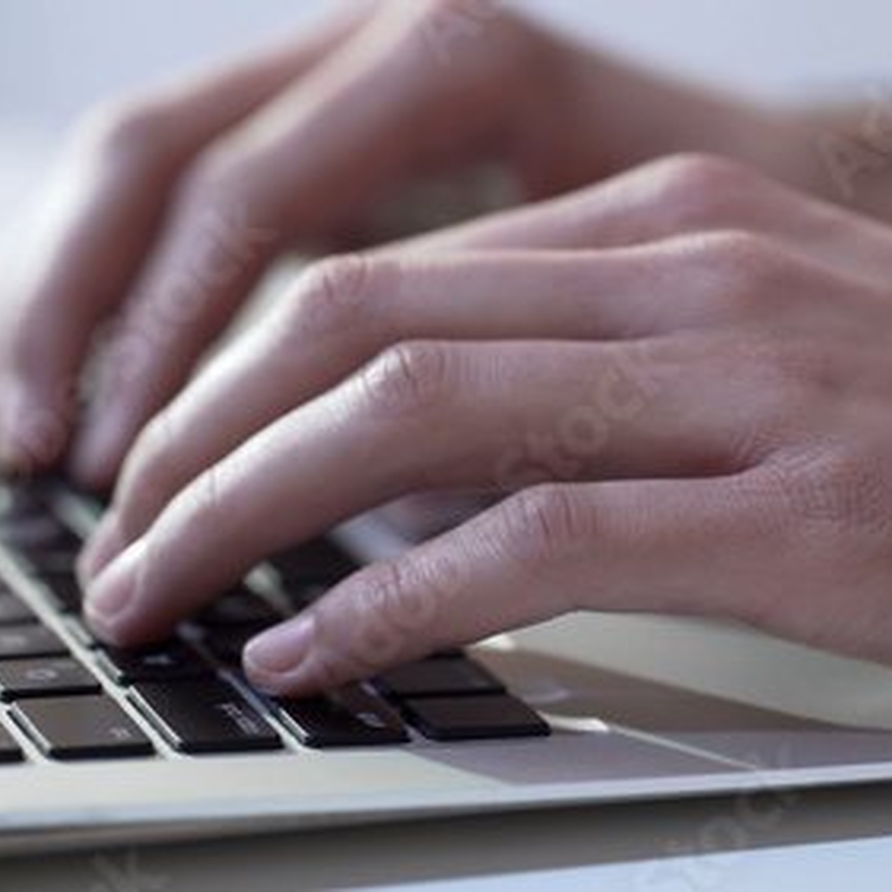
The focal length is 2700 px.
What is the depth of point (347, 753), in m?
0.296
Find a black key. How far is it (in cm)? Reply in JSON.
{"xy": [204, 715], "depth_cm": 30.3}
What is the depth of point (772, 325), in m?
0.339
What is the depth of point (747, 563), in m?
0.315
